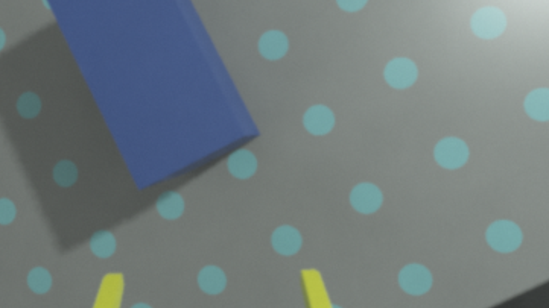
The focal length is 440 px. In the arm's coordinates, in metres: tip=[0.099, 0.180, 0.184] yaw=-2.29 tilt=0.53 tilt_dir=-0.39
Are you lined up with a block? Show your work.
Block: at (140, 46)
Where the gripper would land: (249, 214)
Gap right in the image: about -0.029 m
Gap up in the image: about 0.070 m
Image right, in the arm's axes = (cos(yaw), sin(yaw)) = (cos(-2.29), sin(-2.29)) = (-0.659, -0.752)
Image up, in the arm's axes = (-sin(yaw), cos(yaw)) = (0.752, -0.659)
Move = gap right * image right + gap up * image up = -0.029 * (-0.659, -0.752) + 0.070 * (0.752, -0.659) = (0.072, -0.024) m
New position = tip + move = (0.099, 0.180) + (0.072, -0.024) = (0.171, 0.156) m
Distance to move = sqrt(0.072^2 + (-0.024)^2) = 0.076 m
Lined up (within 0.02 m)? 0.076 >= 0.02, so no
